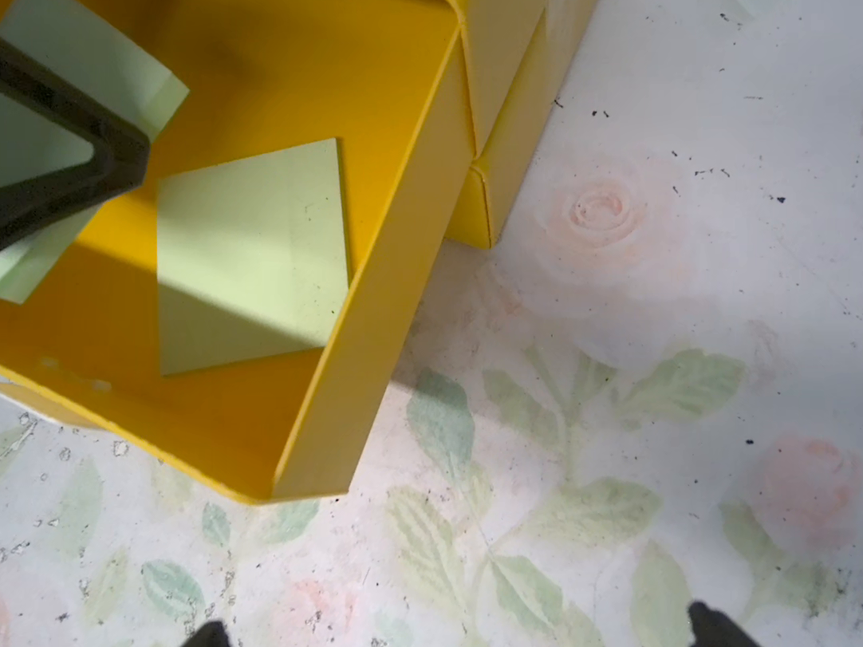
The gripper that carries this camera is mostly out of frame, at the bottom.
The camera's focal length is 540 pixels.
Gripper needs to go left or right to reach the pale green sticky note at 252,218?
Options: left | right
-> left
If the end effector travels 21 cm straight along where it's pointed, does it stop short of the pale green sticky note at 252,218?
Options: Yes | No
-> No
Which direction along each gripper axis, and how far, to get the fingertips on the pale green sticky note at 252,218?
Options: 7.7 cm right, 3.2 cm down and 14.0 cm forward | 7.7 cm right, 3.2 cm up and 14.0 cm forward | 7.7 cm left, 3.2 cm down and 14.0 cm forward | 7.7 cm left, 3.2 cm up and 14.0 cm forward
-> 7.7 cm left, 3.2 cm up and 14.0 cm forward
